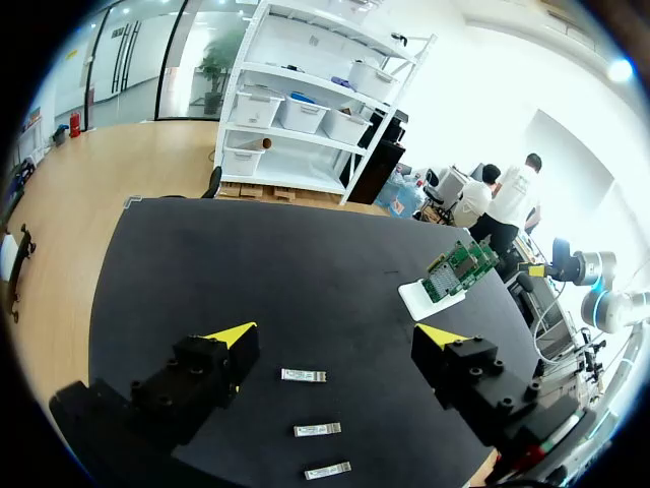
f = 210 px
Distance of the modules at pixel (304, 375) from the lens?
229 millimetres
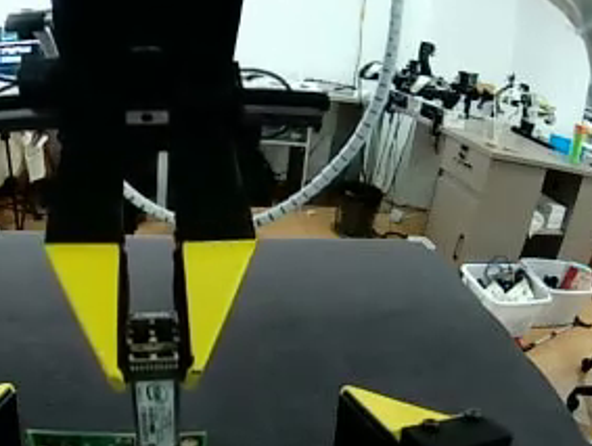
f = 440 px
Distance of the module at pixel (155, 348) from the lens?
105 millimetres
